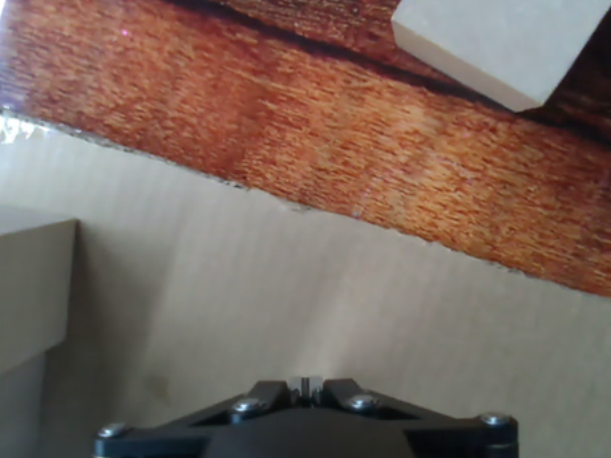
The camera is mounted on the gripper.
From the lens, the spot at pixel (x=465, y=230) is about 26.5cm away.
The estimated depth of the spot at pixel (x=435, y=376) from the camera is 27.1cm.
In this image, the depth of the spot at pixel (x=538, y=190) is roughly 25.8cm.
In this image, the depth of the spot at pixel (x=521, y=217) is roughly 26.1cm.
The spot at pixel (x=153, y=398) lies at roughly 29.6cm from the camera.
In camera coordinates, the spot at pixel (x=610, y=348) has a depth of 25.8cm.
